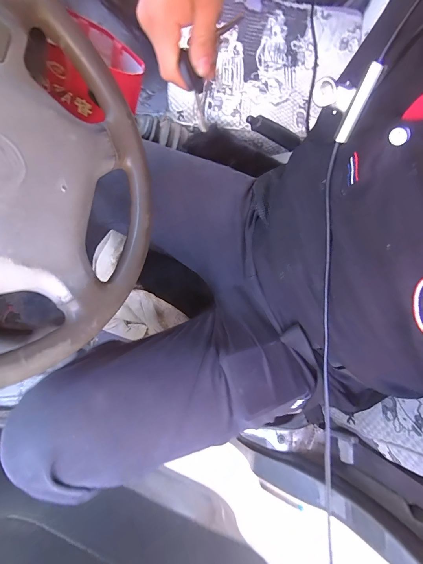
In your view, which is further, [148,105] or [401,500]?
[148,105]

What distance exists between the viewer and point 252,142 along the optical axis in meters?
0.654

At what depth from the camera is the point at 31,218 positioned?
24.1 cm

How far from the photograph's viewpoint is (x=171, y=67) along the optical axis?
0.879ft

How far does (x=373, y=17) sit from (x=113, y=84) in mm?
739

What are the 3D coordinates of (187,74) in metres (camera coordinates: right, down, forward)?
(-0.023, -0.199, 0.272)

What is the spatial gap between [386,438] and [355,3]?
1.102 m

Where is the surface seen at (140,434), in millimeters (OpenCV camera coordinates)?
(-69, 148, 274)

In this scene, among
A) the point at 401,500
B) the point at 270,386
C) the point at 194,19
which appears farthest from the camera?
the point at 401,500

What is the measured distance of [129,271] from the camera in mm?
322

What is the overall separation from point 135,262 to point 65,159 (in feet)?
0.400

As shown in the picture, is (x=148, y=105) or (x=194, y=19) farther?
(x=148, y=105)

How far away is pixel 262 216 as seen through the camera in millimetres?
416

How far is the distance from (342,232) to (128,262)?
0.223 m

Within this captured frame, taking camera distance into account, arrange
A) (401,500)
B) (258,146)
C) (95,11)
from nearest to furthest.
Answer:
(401,500) < (258,146) < (95,11)

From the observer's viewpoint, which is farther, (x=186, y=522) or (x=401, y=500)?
(x=186, y=522)

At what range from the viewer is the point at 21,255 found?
0.237 metres

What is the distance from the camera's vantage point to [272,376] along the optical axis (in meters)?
0.356

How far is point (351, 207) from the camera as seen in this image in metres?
0.213

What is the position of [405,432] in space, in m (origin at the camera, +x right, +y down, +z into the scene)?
(0.263, 0.203, 0.383)

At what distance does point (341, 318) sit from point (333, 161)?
140 mm

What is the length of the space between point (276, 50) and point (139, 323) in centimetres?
71.3

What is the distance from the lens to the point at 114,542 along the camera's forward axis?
1.658ft
